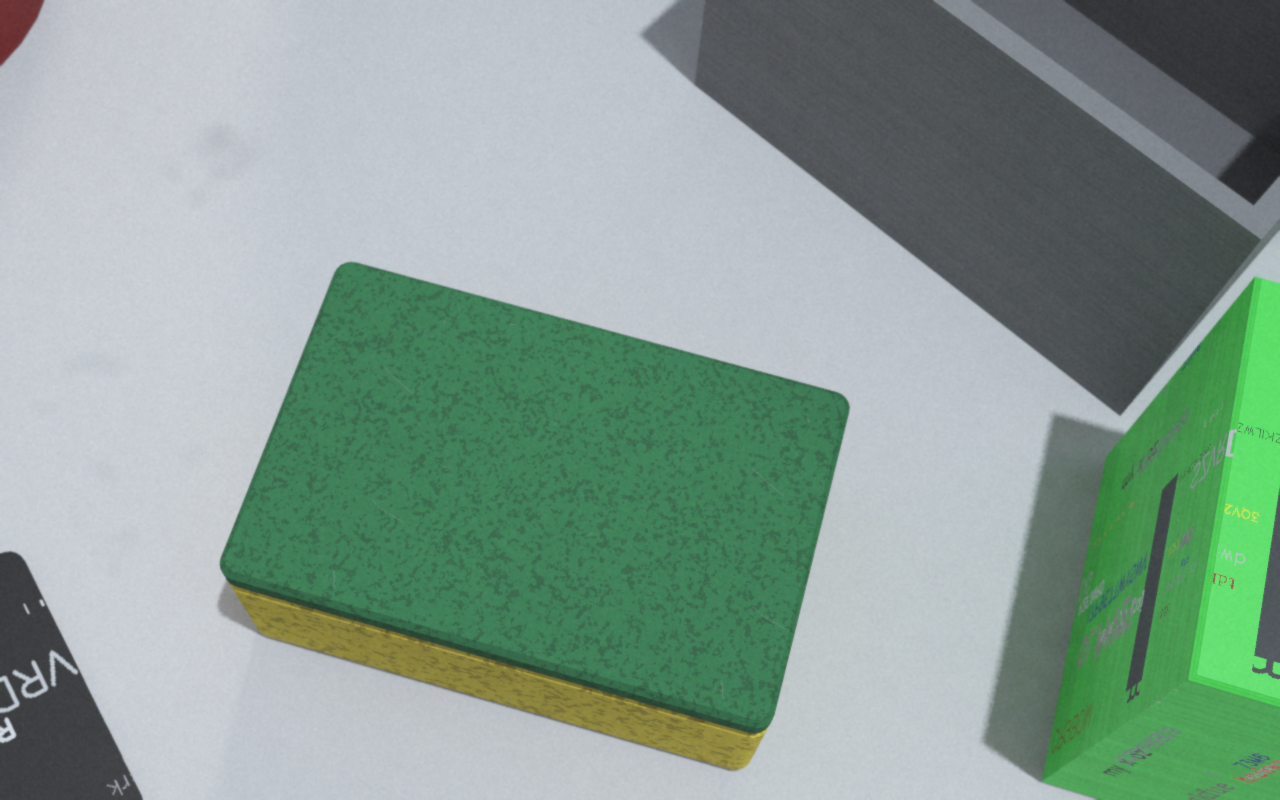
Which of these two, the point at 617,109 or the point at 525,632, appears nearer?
the point at 525,632

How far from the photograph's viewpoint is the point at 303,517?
25.9 centimetres

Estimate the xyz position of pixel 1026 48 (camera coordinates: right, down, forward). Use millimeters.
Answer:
(61, -55, 261)

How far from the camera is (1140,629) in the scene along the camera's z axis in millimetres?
248

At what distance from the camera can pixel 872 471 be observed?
12.02 inches

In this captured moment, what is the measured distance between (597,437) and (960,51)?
0.085 meters

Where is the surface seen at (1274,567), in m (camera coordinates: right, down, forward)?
(0.085, 0.022, 0.223)

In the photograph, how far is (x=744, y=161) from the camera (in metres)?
0.330

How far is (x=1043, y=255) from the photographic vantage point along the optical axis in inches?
11.50

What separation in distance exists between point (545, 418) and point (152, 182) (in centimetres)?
10.7

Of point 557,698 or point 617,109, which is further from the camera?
point 617,109

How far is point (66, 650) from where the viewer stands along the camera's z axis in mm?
285

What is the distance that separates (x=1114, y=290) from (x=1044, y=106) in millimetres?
39

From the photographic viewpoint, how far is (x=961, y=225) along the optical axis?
0.304 m

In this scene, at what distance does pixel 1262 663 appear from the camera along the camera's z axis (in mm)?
217
